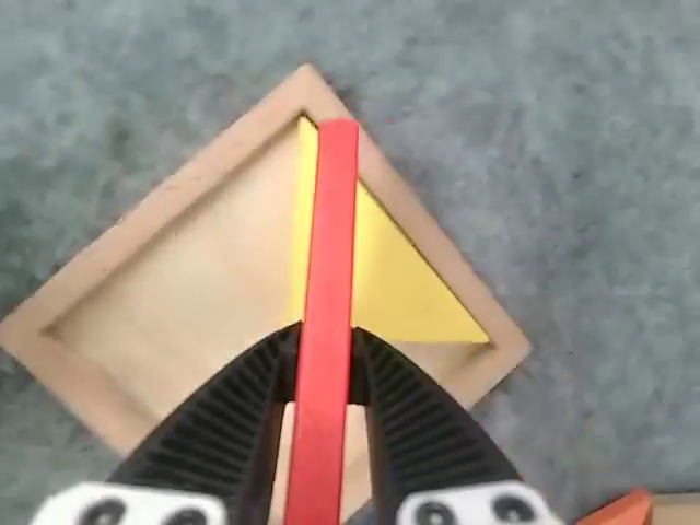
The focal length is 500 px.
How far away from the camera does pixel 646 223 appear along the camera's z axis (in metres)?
0.183

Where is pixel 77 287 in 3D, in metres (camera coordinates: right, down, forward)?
(-0.080, 0.009, 0.149)

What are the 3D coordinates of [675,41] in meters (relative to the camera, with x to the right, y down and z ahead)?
(0.118, -0.077, 0.176)

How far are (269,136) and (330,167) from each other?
3.6 cm

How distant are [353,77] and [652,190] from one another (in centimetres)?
11.6

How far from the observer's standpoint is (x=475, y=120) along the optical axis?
16.9cm

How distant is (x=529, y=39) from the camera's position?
0.169m

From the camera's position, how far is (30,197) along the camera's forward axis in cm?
15.4

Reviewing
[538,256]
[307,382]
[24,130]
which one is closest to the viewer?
[307,382]

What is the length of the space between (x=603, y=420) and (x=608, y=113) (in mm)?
114

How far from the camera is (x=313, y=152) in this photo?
0.510ft

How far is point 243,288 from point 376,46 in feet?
0.294

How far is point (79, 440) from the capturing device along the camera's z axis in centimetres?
16.3

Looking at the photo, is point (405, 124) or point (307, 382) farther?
point (405, 124)

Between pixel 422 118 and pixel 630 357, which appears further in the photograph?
pixel 630 357

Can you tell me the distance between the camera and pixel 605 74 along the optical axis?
0.174m

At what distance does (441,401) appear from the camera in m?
0.098
